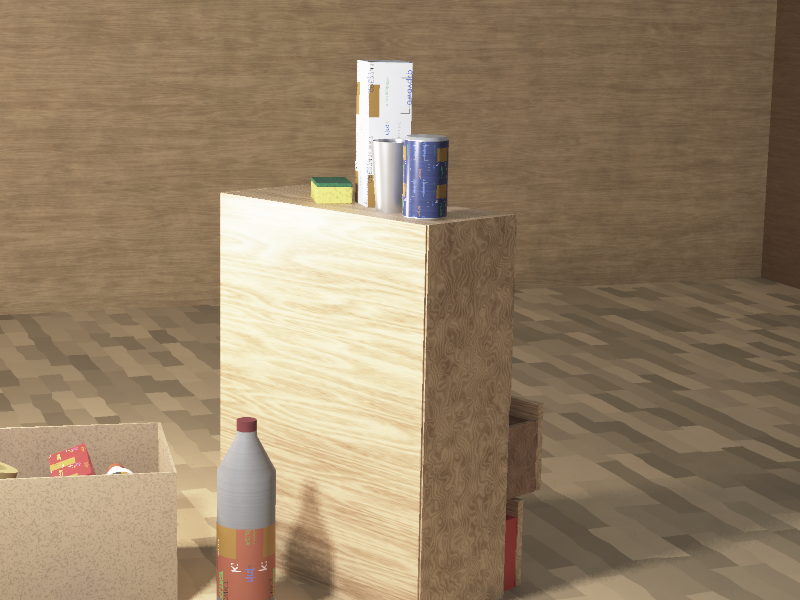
Give me the depth of the bottle at pixel column 246, row 518.
Options: 15.7 feet | 8.3 feet | 4.4 feet
8.3 feet
Not the pixel distance, the real one: how far is the bottle at pixel column 246, row 518 from the sponge at pixel column 331, row 190?
Options: 1.7 feet | 3.1 feet
1.7 feet
Depth-wise, which is further back, the surface at column 590, row 64 or the sponge at pixel column 331, row 190?
Options: the sponge at pixel column 331, row 190 | the surface at column 590, row 64
the surface at column 590, row 64
What's the depth of the cup at pixel column 388, row 174 in this frame?
Options: 5.9 feet | 4.2 feet | 8.5 feet
8.5 feet
What is the depth value of the can at pixel column 425, row 177?
Options: 4.3 feet | 8.2 feet
8.2 feet
Could you check which is nearer to the camera, the surface at column 253, row 11 or the surface at column 237, row 489?
Options: the surface at column 253, row 11 | the surface at column 237, row 489
the surface at column 237, row 489
